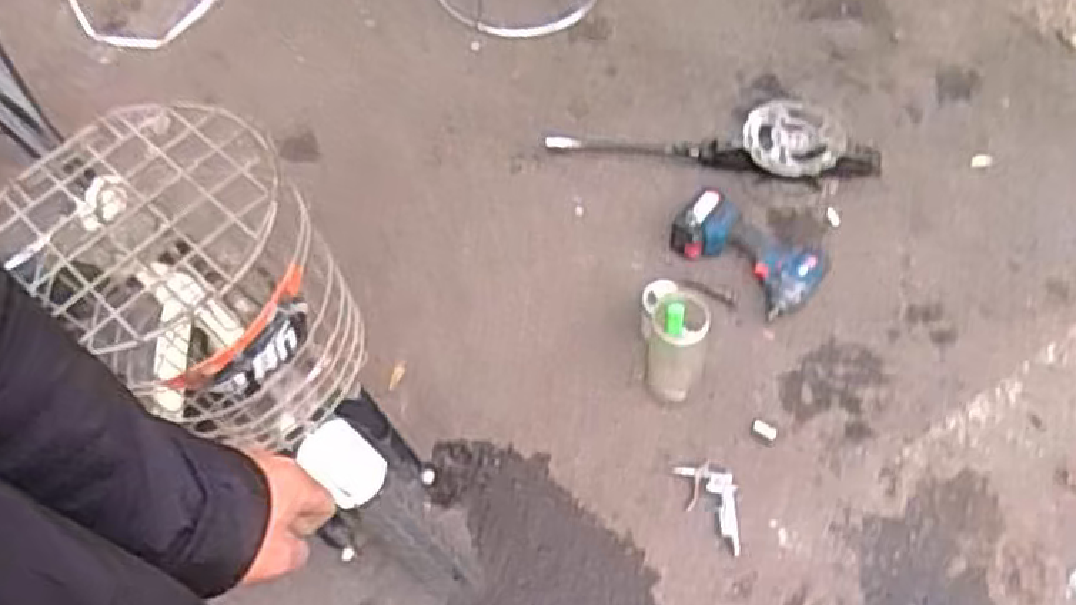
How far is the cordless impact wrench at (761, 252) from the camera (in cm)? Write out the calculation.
Edges: (684, 207), (812, 297)
Physical span across the view: about 26.7 cm
Apparent span = sqrt((812 - 684)^2 + (297 - 207)^2) = 156 px
Focal length: about 1020 px
Depth = focal length * physical span / apparent span = 1020 * 26.7 / 156 = 174.6 cm
